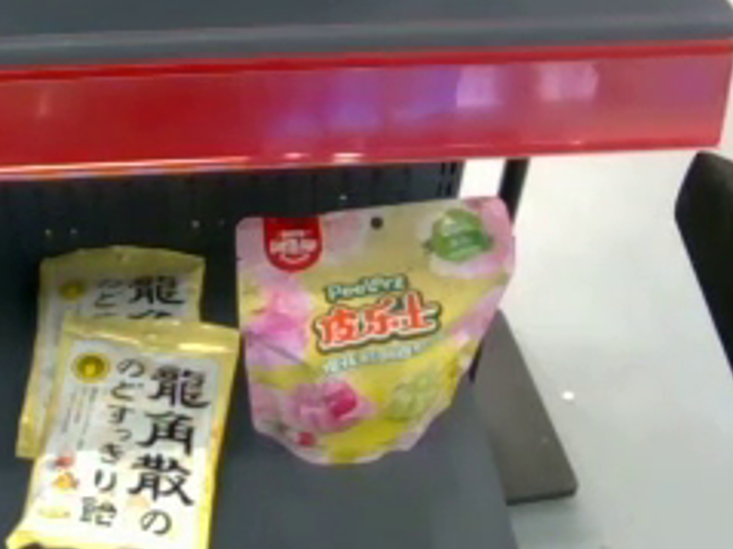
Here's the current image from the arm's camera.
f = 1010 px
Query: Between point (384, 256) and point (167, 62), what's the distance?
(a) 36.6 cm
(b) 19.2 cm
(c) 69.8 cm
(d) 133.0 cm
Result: (a)
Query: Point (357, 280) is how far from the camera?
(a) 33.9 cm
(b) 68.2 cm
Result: (b)
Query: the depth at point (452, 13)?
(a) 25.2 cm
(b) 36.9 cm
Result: (b)
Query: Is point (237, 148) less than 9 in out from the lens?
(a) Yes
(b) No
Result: (b)
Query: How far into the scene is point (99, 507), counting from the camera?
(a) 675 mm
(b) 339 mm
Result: (a)
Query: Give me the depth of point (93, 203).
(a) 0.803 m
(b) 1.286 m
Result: (a)
